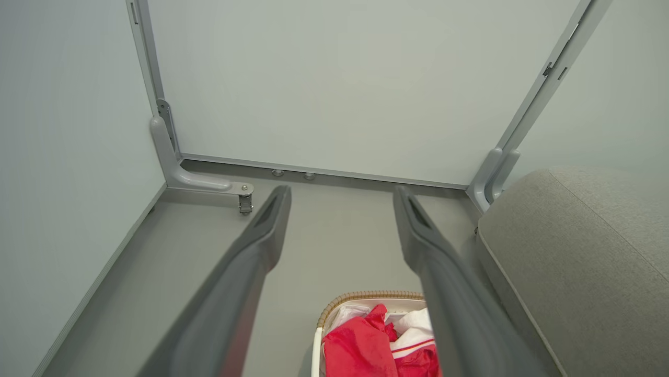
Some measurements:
Say the depth of pixel <531, 120>. Use cm. Round it.
76
What is the distance between the camera and pixel <356, 180>? Use cm. Round it.
97
Estimate how far pixel <382, 270> lies from pixel <349, 195> in the physical scene. Use cm. Round it.
31
Can you see whether pixel <382, 270> or pixel <378, 311> is farther from the camera?
pixel <382, 270>
What's the range from the camera to pixel <158, 322>? Use cm. Round it.
49
